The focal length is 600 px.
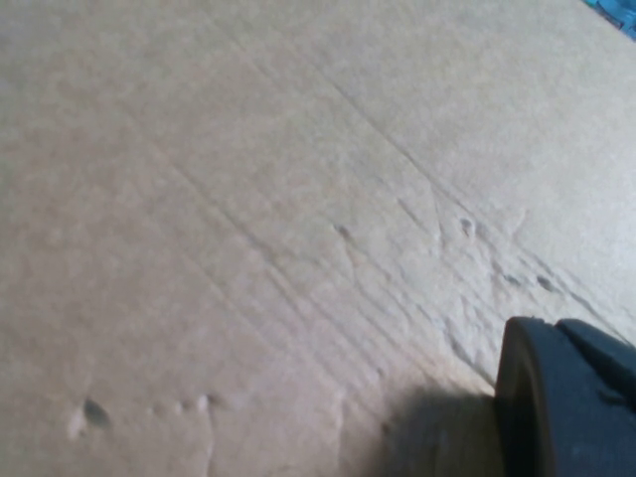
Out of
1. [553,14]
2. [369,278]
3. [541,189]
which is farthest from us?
[553,14]

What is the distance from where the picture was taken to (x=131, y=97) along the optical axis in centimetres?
17.1

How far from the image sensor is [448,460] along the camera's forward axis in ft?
0.465

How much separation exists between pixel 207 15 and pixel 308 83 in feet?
0.136

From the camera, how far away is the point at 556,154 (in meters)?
0.245

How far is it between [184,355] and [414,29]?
0.608 ft

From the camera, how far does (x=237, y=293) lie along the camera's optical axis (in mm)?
147

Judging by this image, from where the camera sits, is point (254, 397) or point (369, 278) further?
point (369, 278)

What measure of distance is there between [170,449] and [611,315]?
0.496ft

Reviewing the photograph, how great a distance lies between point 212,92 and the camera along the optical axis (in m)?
0.186

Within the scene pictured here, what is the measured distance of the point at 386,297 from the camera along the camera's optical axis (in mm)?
167

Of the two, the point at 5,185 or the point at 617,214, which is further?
the point at 617,214

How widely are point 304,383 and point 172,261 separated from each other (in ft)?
0.140

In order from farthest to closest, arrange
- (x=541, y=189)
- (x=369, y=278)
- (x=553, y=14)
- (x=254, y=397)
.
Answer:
(x=553, y=14) → (x=541, y=189) → (x=369, y=278) → (x=254, y=397)

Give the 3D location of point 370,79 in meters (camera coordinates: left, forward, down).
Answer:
(-0.019, 0.225, -0.062)

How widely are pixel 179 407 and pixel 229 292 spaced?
3.2 cm

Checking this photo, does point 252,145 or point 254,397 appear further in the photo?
point 252,145

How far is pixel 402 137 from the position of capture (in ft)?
0.699

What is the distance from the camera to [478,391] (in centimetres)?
15.9

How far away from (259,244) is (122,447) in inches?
2.45

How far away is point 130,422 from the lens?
11.9 cm

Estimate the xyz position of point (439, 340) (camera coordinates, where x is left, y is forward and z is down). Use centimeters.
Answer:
(-3.3, 16.6, 2.6)

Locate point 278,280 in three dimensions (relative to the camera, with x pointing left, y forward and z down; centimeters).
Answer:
(1.1, 15.5, 0.9)
